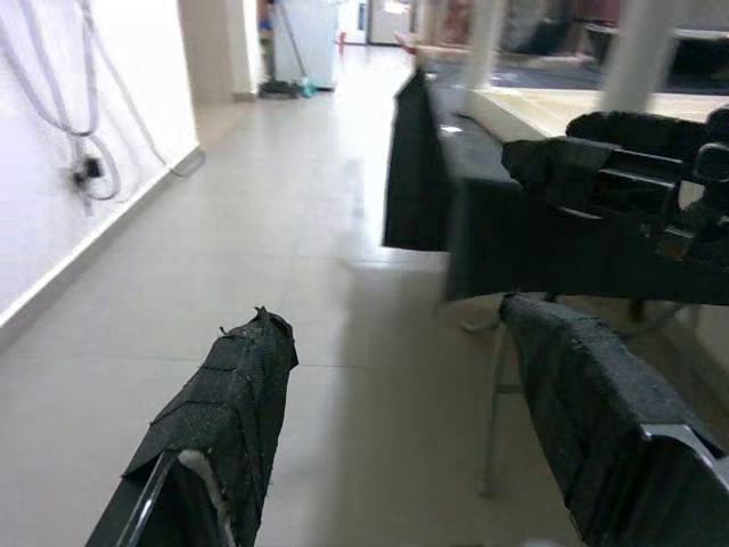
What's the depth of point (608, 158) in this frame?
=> 0.218 m
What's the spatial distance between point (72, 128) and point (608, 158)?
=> 1.542 m
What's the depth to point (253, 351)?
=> 0.084 m
